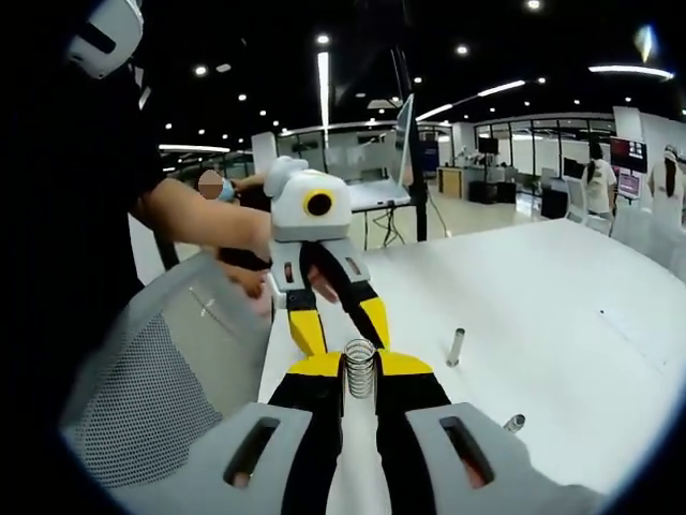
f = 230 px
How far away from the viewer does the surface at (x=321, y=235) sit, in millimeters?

220 mm

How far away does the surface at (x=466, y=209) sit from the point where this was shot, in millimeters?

4035 mm

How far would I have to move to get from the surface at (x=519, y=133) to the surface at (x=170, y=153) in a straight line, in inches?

358.0 in

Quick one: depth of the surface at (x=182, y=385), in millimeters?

159 mm

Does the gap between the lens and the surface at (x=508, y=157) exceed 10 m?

No

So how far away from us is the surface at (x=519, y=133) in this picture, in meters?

4.091 m

